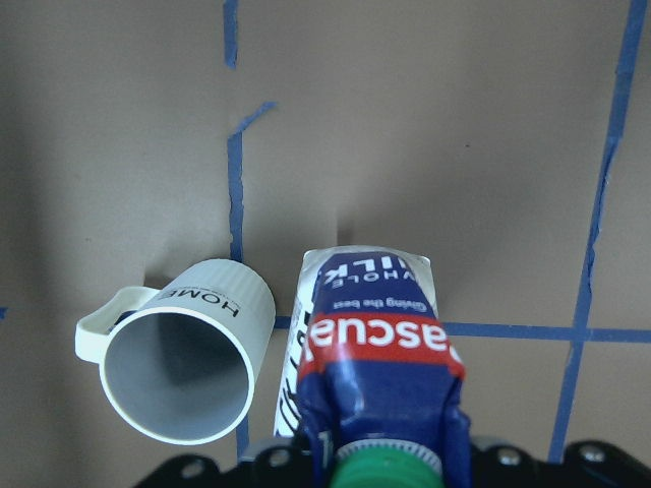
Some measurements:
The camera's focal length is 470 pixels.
Pixel (x=528, y=365) is at a depth of 349 millimeters.
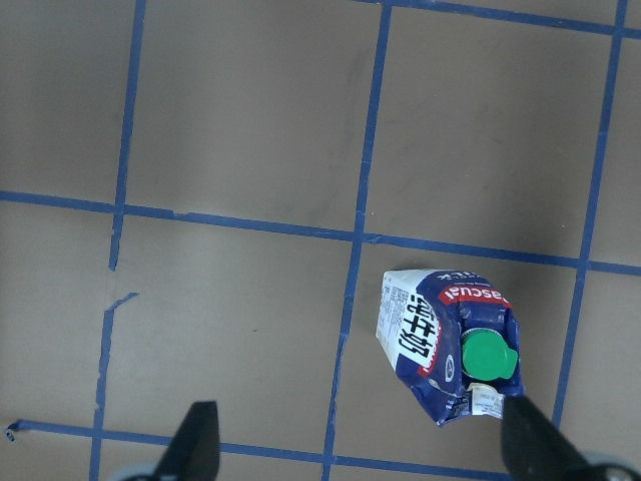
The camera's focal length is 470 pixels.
Pixel (x=106, y=103) is at a depth of 469 millimeters.
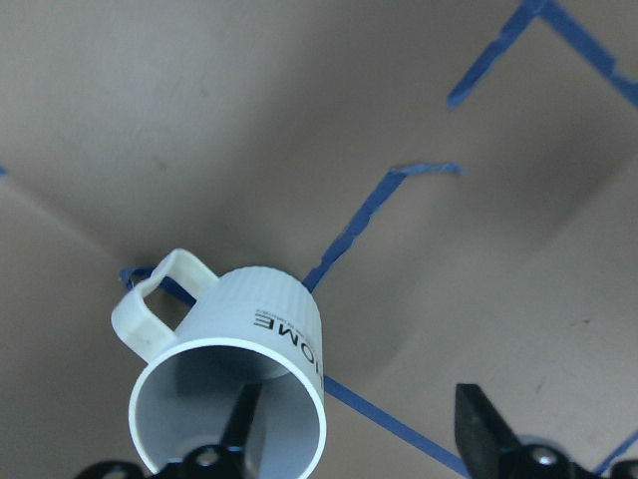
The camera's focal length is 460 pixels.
Pixel (x=112, y=163) is at a depth of 296 millimeters.
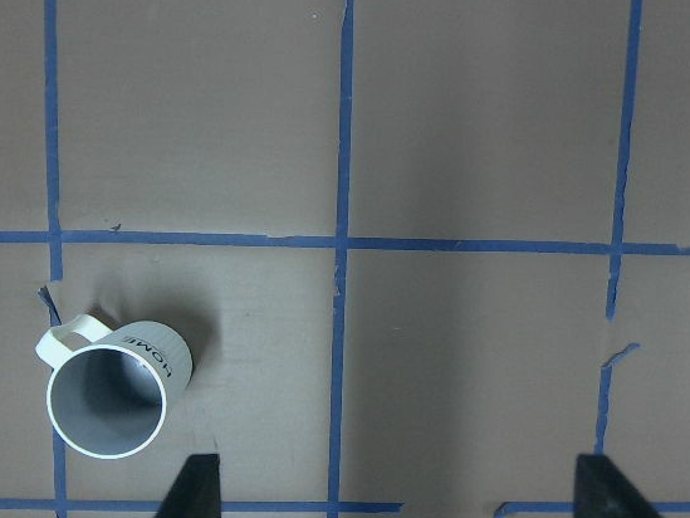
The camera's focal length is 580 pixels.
Pixel (x=596, y=33) is at a depth of 492 millimeters.
